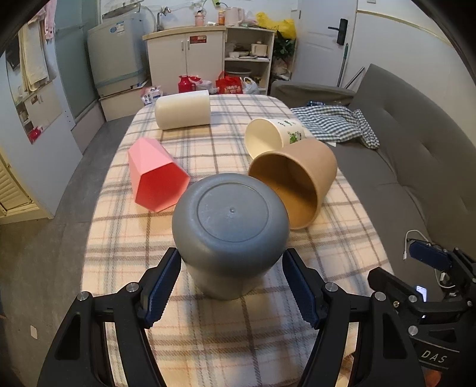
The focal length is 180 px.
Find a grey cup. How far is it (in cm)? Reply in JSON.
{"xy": [230, 223], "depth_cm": 9.2}
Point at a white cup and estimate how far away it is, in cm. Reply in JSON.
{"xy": [265, 135], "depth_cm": 24.7}
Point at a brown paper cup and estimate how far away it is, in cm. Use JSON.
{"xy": [298, 190], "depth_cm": 24.1}
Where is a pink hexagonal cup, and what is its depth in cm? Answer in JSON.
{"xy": [159, 182], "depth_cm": 18.5}
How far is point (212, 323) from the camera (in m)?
0.14
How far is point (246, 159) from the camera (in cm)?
27.8
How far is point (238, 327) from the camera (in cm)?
14.0
